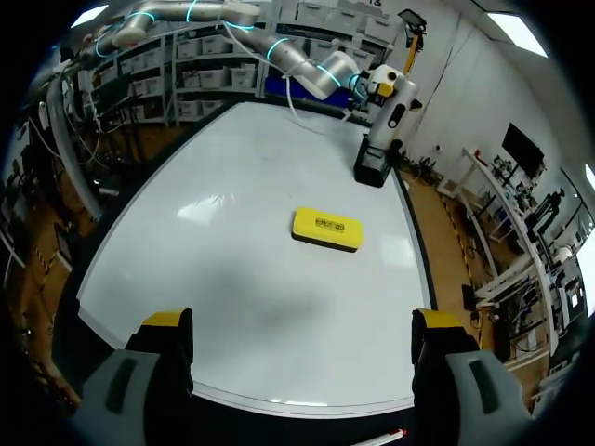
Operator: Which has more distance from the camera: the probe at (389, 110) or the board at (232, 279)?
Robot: The probe is the farther one.
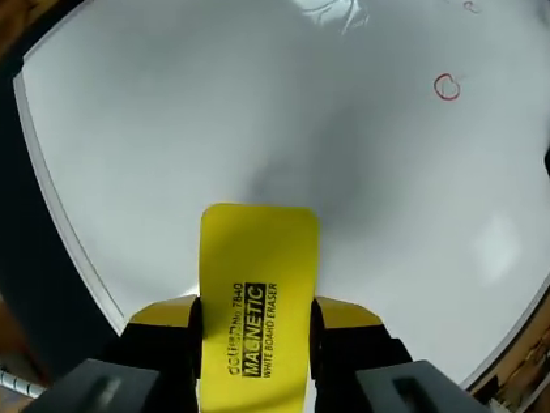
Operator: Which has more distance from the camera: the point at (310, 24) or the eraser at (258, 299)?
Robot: The point at (310, 24) is the farther one.
